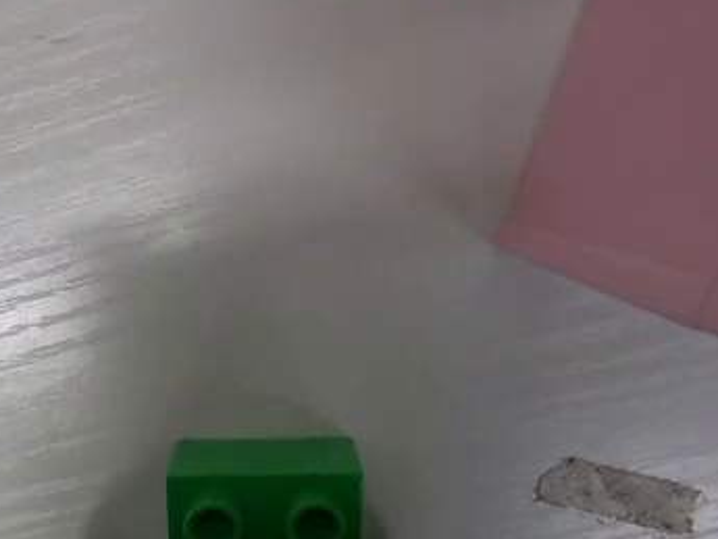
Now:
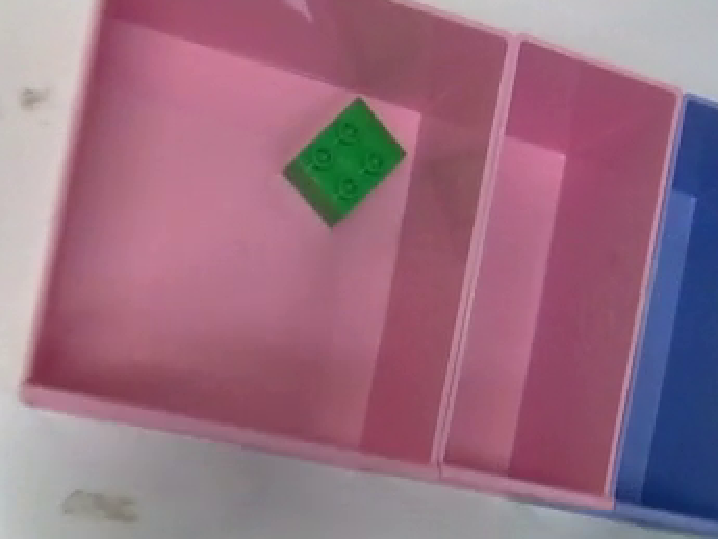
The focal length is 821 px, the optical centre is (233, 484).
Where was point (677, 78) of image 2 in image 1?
out of view
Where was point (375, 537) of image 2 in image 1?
out of view
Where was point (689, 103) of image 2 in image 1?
out of view
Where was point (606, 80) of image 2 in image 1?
out of view
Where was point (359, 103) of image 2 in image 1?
out of view
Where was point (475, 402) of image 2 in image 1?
out of view
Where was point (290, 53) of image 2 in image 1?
out of view
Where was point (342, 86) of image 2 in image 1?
out of view
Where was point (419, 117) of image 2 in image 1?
out of view
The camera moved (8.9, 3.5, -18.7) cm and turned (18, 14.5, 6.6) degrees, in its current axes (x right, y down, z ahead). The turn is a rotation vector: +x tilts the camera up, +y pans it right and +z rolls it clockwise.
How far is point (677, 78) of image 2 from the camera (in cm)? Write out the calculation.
In image 1: out of view, so can't triangulate
Depth by eye ≈ 39.5 cm
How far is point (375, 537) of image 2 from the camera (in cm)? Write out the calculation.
In image 1: out of view, so can't triangulate
Depth by eye ≈ 36.9 cm
